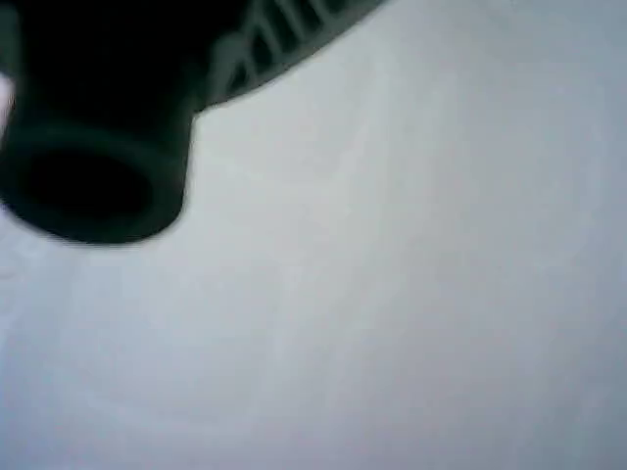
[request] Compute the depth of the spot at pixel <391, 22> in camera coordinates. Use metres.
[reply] 0.251 metres
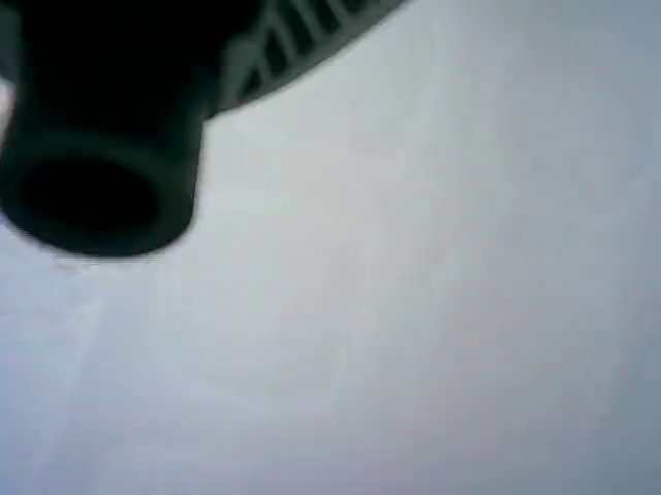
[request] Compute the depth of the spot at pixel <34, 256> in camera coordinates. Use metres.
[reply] 0.276 metres
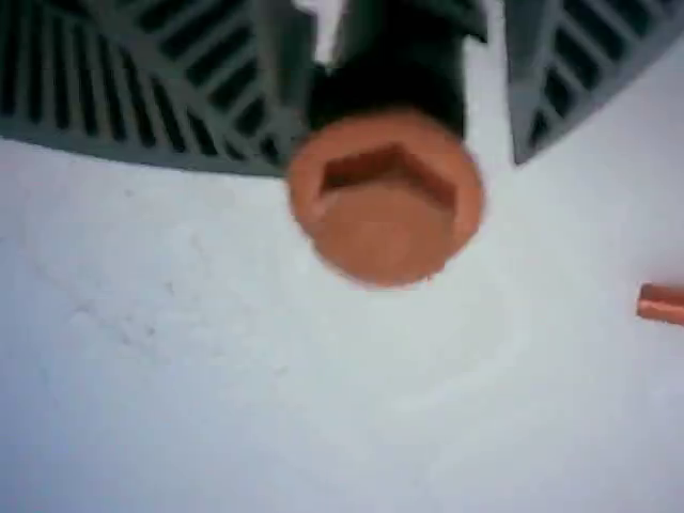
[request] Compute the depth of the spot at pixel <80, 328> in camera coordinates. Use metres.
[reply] 0.223 metres
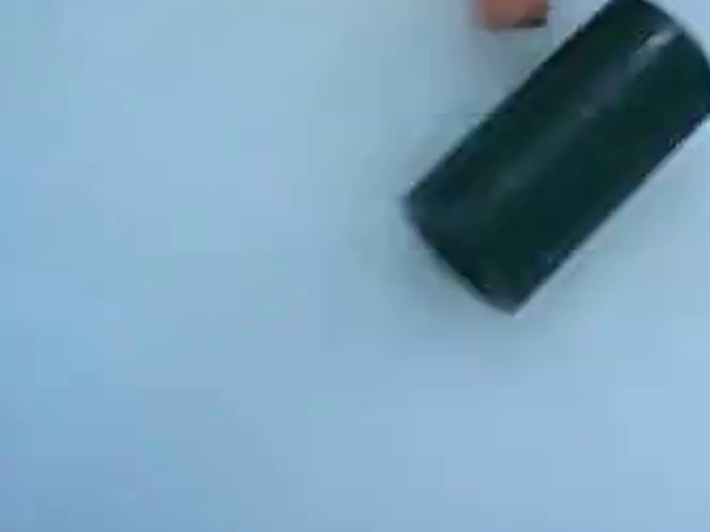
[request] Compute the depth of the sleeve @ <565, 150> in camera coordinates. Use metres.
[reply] 0.195 metres
